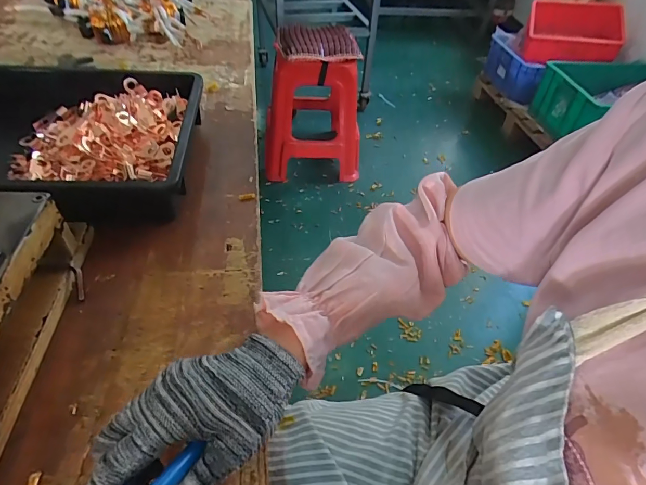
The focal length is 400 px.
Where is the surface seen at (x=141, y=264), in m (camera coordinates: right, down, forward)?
(-0.182, 0.022, 0.397)

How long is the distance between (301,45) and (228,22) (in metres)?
0.689

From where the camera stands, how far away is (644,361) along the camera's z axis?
175mm

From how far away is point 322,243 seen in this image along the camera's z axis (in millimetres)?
1510

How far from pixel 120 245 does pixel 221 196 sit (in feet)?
0.414

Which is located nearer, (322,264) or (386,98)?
(322,264)

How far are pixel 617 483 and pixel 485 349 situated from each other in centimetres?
112.2

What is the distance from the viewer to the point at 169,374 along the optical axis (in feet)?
0.855

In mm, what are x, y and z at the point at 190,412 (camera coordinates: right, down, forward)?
(-76, 97, 225)

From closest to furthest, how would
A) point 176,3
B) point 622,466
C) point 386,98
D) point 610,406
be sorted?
point 622,466, point 610,406, point 176,3, point 386,98

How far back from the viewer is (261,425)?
23.7cm

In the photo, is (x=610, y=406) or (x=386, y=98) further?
(x=386, y=98)

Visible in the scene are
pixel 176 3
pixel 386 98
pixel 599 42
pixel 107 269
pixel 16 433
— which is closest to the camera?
pixel 16 433

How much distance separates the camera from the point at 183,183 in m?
0.458

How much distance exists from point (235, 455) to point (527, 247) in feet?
0.755

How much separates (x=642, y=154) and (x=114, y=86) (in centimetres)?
58.7

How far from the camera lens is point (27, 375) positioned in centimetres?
30.8

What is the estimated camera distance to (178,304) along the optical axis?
0.372 metres

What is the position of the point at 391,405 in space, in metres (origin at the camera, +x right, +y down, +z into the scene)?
(0.079, 0.187, 0.456)

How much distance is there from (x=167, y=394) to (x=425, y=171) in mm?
1832

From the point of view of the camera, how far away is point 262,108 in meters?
2.141

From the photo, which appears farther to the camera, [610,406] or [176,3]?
[176,3]

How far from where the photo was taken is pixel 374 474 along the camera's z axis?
381mm
